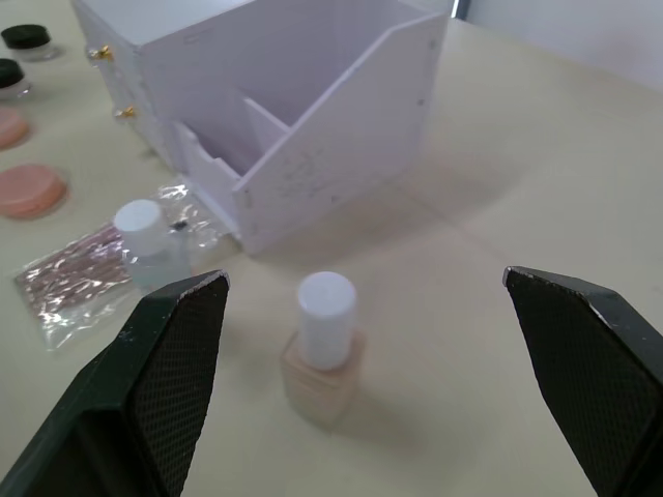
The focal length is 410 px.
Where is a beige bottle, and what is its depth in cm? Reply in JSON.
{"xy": [321, 361], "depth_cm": 18.0}
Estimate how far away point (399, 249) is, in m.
0.320
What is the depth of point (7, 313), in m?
0.269
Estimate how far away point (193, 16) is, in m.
0.296
